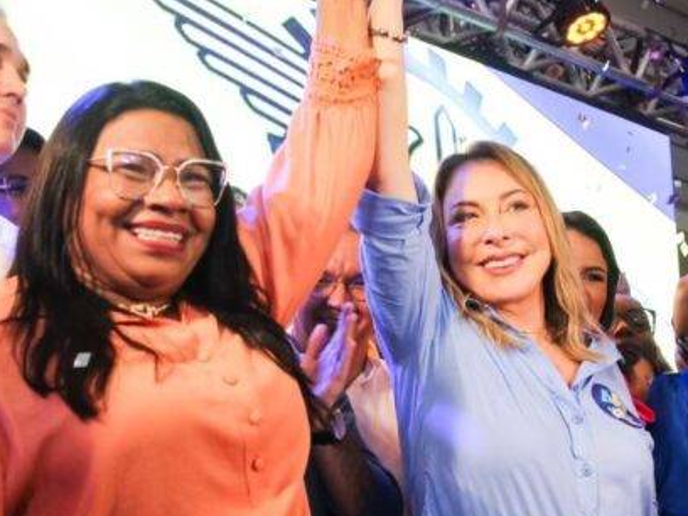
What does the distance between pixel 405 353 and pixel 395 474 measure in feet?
1.62

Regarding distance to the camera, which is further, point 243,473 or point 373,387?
point 373,387

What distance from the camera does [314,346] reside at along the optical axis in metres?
2.16

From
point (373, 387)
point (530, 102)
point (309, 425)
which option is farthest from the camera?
point (530, 102)

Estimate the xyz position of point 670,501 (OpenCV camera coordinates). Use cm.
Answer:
(67, 50, 224)

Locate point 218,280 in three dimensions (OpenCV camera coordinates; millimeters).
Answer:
(-184, 33, 1643)

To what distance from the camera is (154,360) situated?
1.46 metres

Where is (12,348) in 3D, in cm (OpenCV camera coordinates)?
(-41, 11, 139)

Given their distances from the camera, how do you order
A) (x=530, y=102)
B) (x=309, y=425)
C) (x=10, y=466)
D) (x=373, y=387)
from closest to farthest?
(x=10, y=466) → (x=309, y=425) → (x=373, y=387) → (x=530, y=102)

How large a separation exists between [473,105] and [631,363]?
2.47 m

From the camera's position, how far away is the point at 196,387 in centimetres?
145

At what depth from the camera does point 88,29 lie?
419cm

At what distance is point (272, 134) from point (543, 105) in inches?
79.5

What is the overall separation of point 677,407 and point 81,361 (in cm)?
145

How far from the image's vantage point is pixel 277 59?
190 inches

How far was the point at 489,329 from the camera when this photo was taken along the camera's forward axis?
2045 millimetres

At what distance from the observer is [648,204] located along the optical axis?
6.58m

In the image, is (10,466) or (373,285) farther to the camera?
(373,285)

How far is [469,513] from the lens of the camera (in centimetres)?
185

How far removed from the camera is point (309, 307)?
2742 millimetres

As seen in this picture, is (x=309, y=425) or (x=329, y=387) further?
(x=329, y=387)

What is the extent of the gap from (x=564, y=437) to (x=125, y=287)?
838mm

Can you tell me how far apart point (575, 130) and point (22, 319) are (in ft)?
17.2
